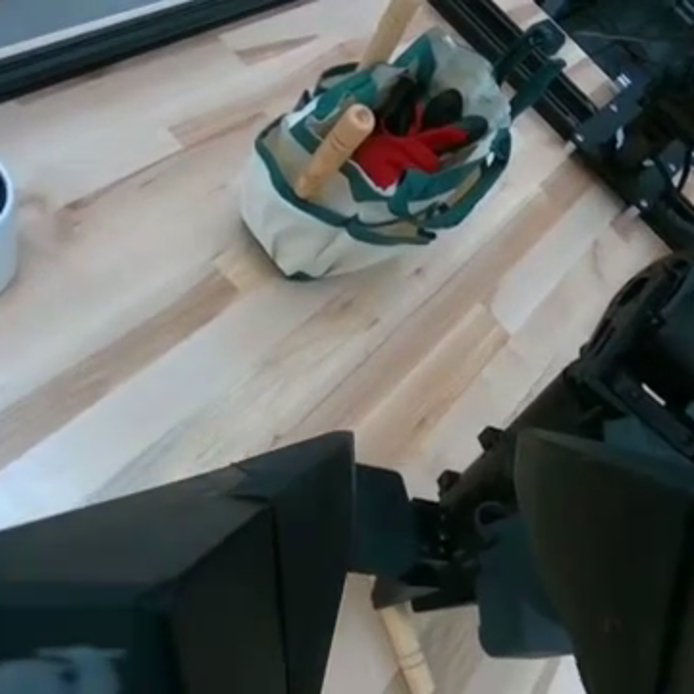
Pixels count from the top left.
> Could you tell me the width of the bag at [328, 234]? Roughly is fine.
12 cm
> What's the biggest dimension of the bag at [328, 234]? Roughly is fine.
25 cm
> Depth to the bag at [328, 234], please. Roughly is fine.
43 cm
